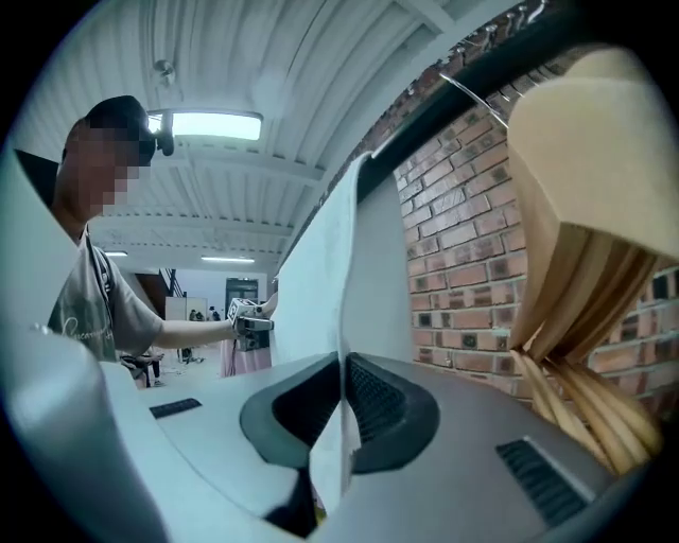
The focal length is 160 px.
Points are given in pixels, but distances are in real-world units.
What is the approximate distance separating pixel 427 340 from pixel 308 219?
1725 millimetres

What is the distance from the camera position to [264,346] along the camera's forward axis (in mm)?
438

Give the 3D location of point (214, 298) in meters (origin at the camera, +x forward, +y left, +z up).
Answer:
(4.778, 4.558, -0.845)

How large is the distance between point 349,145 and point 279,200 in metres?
1.469

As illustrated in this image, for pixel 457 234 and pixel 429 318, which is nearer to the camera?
pixel 457 234

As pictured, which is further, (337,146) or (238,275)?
(238,275)

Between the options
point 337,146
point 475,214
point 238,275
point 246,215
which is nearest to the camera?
point 475,214

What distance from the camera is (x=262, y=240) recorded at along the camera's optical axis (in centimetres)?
332.1

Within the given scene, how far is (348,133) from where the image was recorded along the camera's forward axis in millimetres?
1193

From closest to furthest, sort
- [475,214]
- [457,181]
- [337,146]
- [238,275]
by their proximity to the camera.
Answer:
[475,214] → [457,181] → [337,146] → [238,275]

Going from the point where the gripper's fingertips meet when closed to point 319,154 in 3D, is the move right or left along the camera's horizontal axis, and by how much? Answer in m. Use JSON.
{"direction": "left", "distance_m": 0.233}

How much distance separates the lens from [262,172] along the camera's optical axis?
1.356 m

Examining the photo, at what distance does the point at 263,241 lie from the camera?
132.03 inches

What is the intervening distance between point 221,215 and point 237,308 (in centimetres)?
273.8

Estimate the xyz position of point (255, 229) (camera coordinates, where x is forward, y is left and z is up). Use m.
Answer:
(2.611, 1.578, 0.813)

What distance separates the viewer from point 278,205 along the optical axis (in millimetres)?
2213

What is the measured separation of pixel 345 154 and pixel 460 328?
52.01 inches

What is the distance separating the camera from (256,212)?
2.314 meters

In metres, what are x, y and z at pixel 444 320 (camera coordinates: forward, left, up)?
(0.437, -0.311, -0.142)

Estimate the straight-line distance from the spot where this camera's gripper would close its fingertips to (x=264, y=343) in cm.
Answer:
42.9

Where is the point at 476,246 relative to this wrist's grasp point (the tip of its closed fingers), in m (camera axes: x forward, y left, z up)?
(0.255, -0.375, 0.131)

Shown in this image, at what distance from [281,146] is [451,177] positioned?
159.9 centimetres

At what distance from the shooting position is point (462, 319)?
0.388m

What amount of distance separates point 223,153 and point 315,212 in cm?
112.5

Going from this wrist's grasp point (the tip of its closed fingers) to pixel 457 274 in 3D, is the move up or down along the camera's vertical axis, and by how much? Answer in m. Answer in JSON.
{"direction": "up", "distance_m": 0.055}

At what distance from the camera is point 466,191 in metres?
0.377

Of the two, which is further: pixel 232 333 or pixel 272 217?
pixel 272 217
